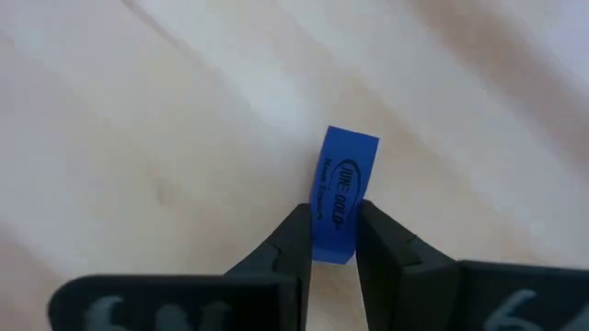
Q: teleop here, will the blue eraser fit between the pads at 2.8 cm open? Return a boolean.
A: true
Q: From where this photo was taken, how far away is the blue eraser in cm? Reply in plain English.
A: It's 10.5 cm away.
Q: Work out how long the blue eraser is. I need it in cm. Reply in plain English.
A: It measures roughly 4.7 cm.
